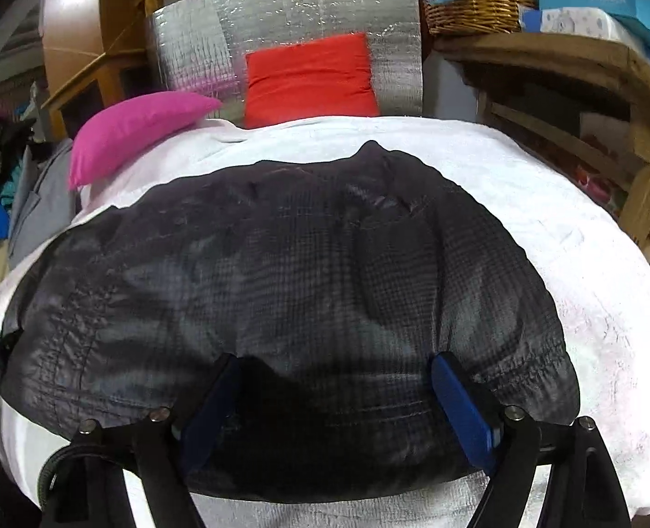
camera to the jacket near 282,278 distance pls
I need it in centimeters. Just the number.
12.5
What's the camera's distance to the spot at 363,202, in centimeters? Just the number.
17.8
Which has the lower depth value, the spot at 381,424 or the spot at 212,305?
spot at 381,424
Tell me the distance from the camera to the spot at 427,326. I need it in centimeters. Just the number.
10.2
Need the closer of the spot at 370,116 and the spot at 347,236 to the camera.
spot at 347,236
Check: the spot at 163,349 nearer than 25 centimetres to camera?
yes
